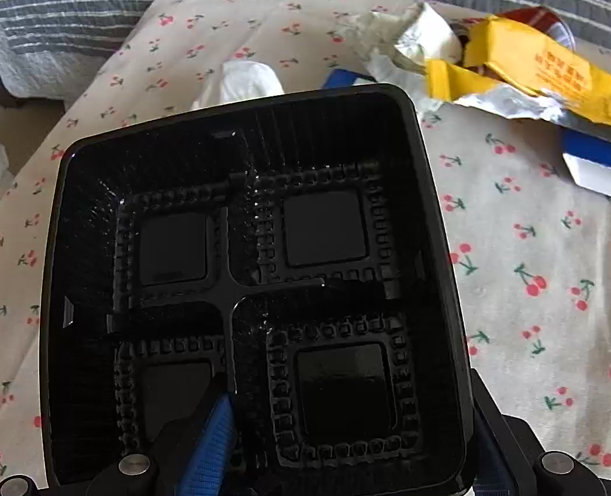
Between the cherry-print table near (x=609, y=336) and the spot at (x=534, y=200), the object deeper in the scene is the spot at (x=534, y=200).
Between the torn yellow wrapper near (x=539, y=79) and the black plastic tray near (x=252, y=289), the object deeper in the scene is the torn yellow wrapper.
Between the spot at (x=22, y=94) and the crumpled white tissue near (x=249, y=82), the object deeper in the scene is the spot at (x=22, y=94).
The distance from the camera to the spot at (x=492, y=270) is 18.9 cm.
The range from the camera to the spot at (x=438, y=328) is 10.3 cm.
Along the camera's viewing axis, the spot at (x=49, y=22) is 49.0 cm out.
